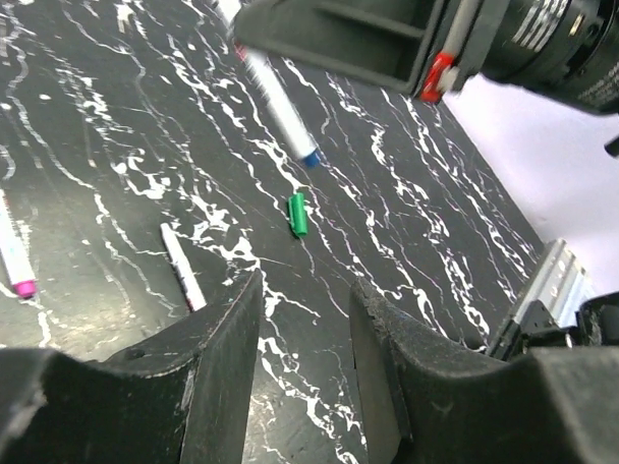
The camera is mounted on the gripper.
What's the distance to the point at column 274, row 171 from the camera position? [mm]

389 millimetres.

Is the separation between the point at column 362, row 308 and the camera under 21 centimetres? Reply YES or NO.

YES.

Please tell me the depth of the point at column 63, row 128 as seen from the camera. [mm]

290 millimetres.

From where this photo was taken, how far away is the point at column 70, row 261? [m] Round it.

0.26 metres.

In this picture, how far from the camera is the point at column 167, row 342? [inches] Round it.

3 inches.

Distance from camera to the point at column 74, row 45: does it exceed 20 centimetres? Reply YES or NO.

YES.

